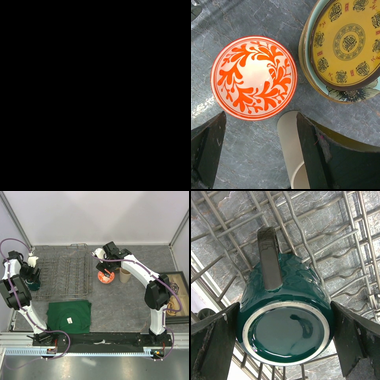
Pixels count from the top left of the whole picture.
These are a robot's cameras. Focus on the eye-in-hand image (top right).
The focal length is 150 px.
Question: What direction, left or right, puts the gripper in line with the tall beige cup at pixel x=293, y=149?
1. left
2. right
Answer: 2

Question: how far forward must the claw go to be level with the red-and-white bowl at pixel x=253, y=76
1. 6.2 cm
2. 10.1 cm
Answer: 2

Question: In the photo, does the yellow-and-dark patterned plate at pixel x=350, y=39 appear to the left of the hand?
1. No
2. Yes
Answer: 1

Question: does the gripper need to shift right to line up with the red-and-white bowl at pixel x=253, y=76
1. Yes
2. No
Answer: 2

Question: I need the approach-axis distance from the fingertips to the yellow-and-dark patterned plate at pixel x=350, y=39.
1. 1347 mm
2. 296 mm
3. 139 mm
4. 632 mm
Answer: 3

